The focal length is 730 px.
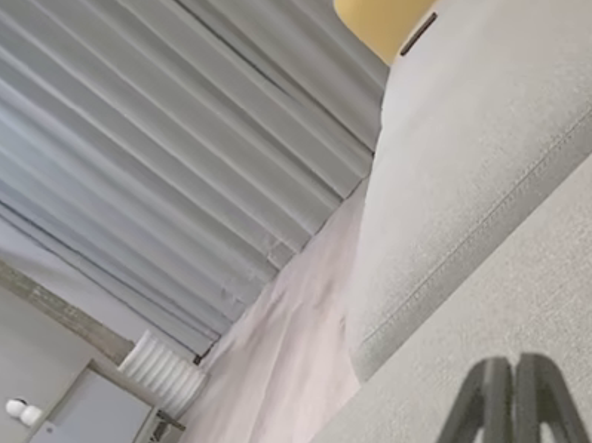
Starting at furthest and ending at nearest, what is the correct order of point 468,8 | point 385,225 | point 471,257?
point 468,8
point 385,225
point 471,257

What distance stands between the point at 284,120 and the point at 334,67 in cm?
38.5

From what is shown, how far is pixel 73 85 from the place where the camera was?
13.776 feet

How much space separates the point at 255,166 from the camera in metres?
4.170

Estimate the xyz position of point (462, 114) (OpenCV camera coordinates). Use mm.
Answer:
(204, -135, 918)

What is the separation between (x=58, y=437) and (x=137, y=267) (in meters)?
1.628

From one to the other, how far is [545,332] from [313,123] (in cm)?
376.9

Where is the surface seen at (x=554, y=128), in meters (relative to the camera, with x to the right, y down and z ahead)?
(0.233, -0.090, 0.655)

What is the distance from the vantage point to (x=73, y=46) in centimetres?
413.0

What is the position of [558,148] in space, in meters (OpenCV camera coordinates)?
(0.233, -0.070, 0.643)

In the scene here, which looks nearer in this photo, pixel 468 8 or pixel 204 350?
pixel 468 8

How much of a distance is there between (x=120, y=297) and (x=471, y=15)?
11.041 ft

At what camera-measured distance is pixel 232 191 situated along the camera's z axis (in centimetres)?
424.0

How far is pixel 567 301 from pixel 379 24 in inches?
109.21

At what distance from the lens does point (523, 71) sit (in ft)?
2.630

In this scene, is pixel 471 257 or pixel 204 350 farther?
pixel 204 350

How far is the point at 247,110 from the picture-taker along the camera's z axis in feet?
13.381

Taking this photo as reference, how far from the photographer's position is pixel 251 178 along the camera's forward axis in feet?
13.774

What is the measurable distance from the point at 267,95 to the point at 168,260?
1109mm

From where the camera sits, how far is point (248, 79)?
401.8cm

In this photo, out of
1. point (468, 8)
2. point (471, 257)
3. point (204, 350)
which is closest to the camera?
point (471, 257)

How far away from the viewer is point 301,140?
407.2 centimetres

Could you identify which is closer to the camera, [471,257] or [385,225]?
[471,257]
